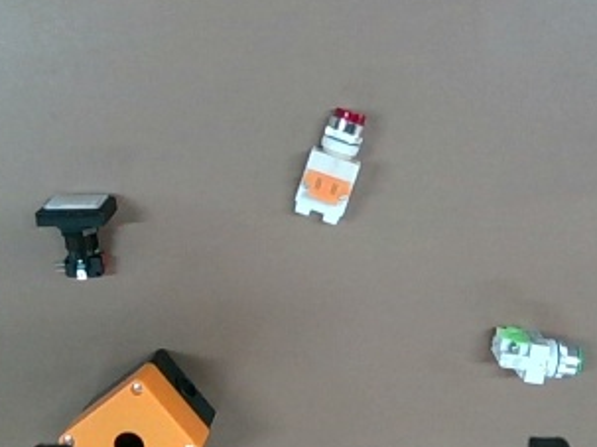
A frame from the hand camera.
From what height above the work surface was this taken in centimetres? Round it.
It's 57 centimetres up.
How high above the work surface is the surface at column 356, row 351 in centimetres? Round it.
Its height is 0 centimetres.
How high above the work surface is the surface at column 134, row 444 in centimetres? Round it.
It's 4 centimetres up.
